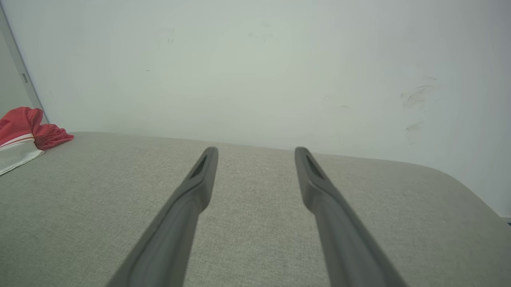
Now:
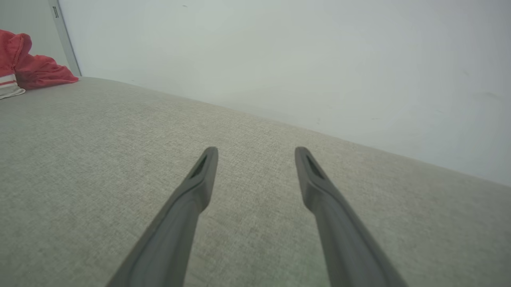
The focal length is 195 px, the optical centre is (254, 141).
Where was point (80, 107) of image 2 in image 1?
[94, 156]
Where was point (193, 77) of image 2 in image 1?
[160, 119]
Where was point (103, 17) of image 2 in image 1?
[74, 80]
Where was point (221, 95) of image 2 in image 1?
[185, 130]
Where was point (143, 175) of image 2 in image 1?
[161, 181]
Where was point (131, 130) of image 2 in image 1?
[140, 163]
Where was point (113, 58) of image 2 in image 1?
[84, 112]
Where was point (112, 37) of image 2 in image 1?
[83, 96]
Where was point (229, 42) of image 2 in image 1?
[185, 93]
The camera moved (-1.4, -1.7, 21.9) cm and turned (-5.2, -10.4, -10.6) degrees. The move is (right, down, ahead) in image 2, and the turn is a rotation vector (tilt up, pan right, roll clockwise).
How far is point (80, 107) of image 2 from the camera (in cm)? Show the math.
Match in image 1: (94, 156)
Lens distortion: too large to triangulate
Estimated depth ≈ 30.6 cm
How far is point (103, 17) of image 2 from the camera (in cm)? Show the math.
Match in image 1: (74, 80)
Lens distortion: too large to triangulate
Estimated depth ≈ 65.0 cm
